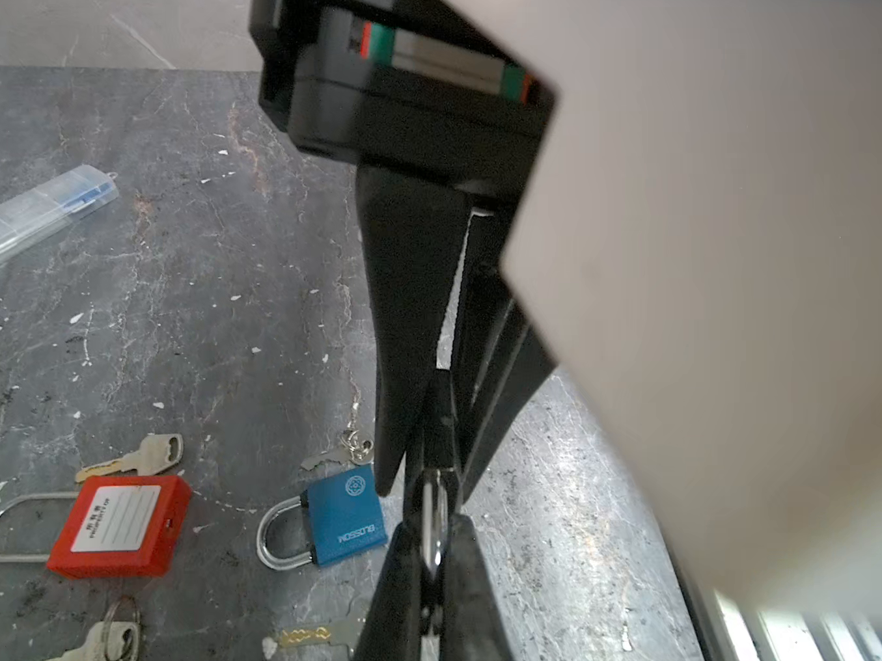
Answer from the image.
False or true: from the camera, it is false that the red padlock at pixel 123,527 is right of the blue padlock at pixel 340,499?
true

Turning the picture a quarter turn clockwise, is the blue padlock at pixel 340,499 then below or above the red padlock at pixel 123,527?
below

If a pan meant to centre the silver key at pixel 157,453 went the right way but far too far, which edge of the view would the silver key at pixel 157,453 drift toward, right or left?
right

